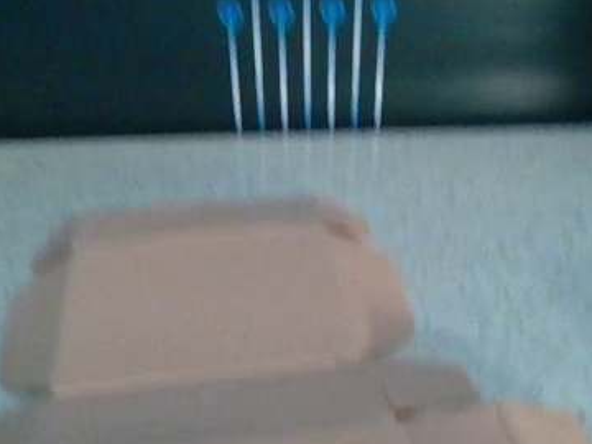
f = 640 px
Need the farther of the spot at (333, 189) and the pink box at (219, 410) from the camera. The farther one is the spot at (333, 189).
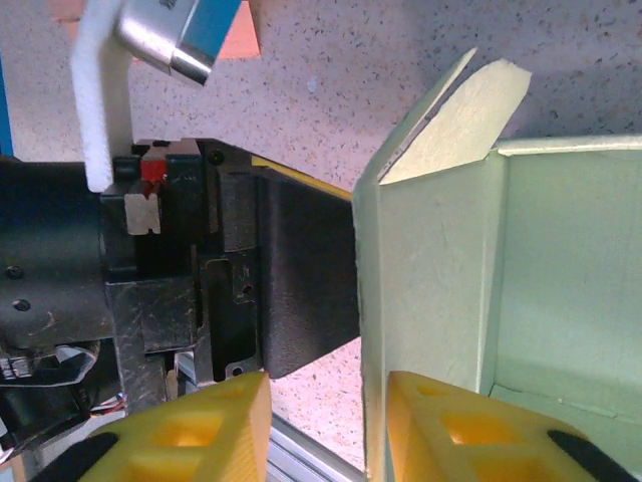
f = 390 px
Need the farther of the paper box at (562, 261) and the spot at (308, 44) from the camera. The farther one is the spot at (308, 44).
